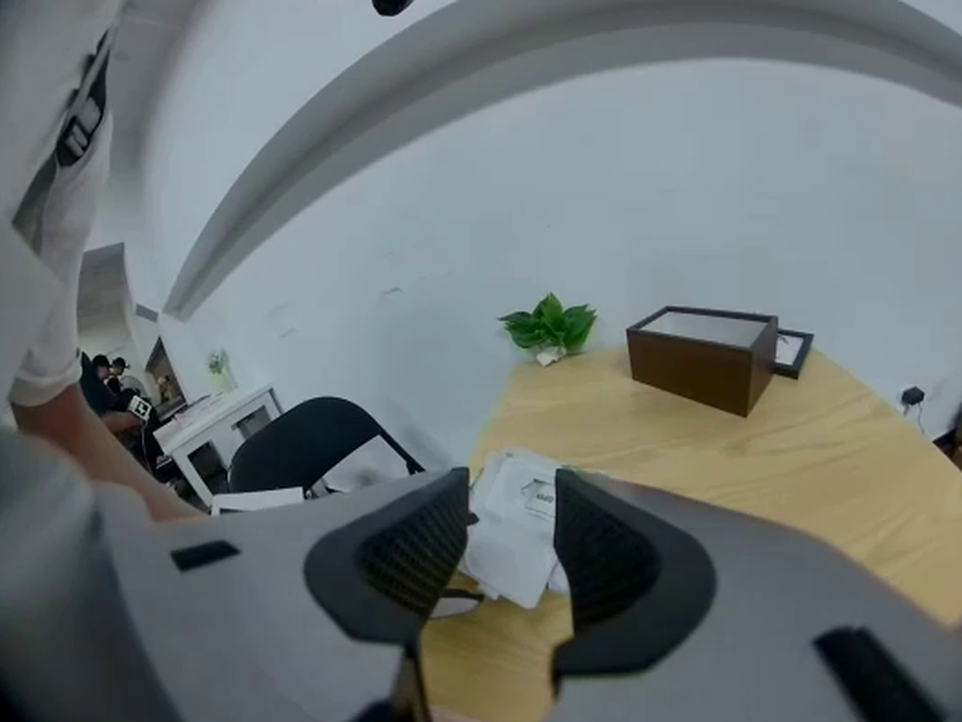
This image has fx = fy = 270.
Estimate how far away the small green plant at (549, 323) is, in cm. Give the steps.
Real span: about 21.4 cm
Edge pixels: (501, 321), (592, 326)
Span in the image = sqrt((592 - 501)^2 + (326 - 321)^2) = 91 px
Depth = focal length * real span / span in the image = 270 * 21.4 / 91 = 63.5 cm
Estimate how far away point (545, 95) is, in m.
0.47
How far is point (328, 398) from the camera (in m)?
0.71
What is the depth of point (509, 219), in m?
0.59
